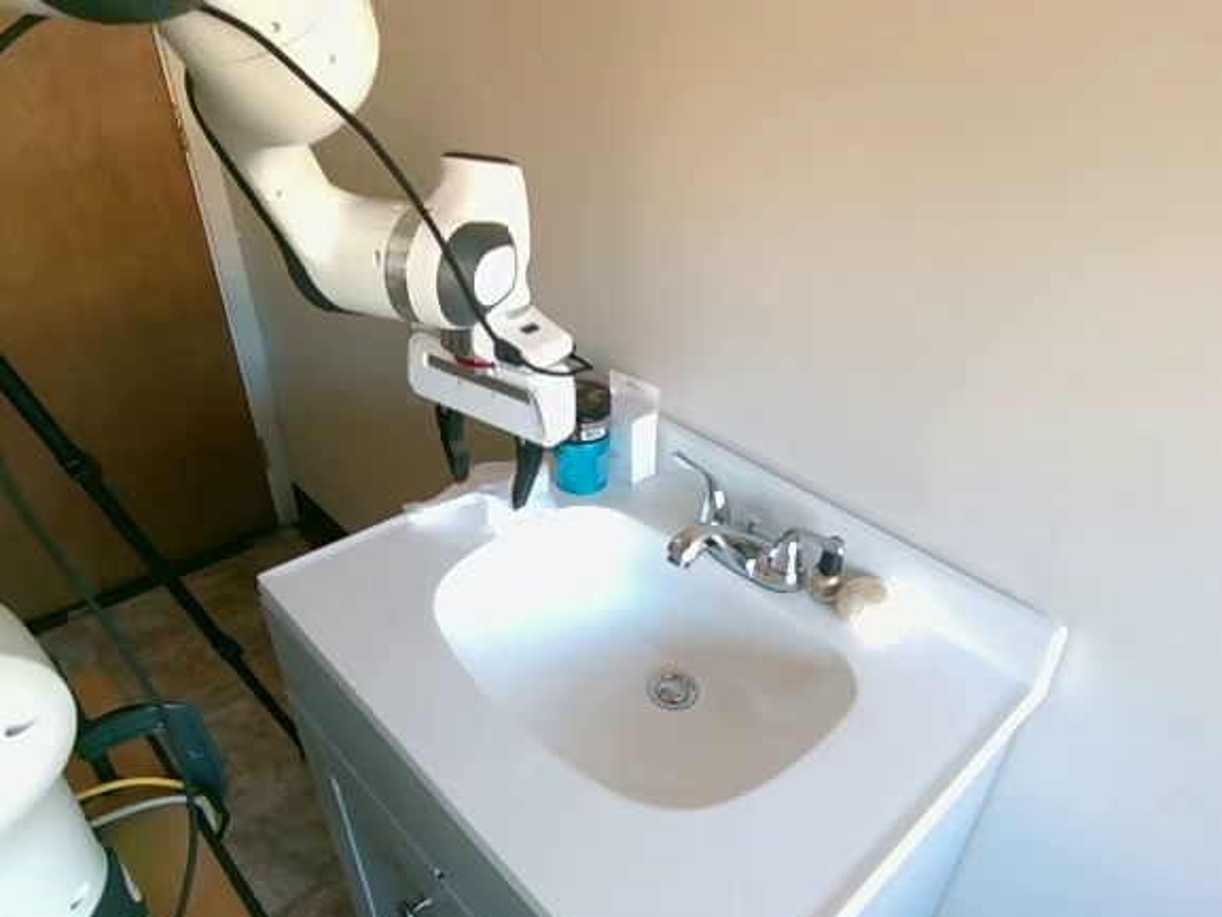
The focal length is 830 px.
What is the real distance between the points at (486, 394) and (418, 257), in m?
0.198
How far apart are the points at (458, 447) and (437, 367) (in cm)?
9.4
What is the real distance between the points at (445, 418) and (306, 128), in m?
0.420
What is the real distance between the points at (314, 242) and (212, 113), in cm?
15.8
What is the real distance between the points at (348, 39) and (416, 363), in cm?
42.8
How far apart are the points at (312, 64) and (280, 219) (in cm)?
20.2
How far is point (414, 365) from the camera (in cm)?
86.6
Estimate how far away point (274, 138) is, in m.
0.498
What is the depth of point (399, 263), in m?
0.648
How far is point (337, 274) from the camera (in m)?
0.667
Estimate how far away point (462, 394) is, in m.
0.841
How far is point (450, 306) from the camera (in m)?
0.659
